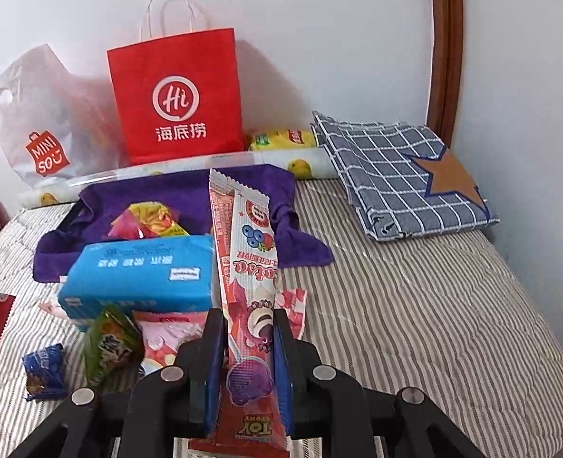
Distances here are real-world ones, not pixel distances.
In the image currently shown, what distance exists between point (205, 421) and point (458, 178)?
539 mm

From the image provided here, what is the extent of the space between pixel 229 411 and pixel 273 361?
25 mm

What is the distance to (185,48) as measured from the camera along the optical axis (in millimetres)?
397

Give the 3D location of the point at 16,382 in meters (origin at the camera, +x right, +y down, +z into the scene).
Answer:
(-0.265, 0.156, 0.173)

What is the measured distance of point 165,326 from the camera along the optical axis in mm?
193

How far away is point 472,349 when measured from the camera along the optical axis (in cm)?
23.5

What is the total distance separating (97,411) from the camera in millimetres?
54

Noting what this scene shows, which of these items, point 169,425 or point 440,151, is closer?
point 169,425

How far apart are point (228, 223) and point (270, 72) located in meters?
0.528

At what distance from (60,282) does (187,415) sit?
0.350 meters

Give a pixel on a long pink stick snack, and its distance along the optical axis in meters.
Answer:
[247,308], 0.108 meters

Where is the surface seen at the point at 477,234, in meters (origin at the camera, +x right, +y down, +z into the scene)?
(0.320, 0.005, 0.396)

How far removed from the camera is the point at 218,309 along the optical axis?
0.363 ft

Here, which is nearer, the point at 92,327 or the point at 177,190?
the point at 92,327

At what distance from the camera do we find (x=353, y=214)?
0.432m

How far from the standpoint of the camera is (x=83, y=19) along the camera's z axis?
38.5 cm

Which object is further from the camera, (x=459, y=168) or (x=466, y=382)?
(x=459, y=168)

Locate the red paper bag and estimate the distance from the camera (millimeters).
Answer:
[177,103], 455 millimeters

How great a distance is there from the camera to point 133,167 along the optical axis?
0.467 metres
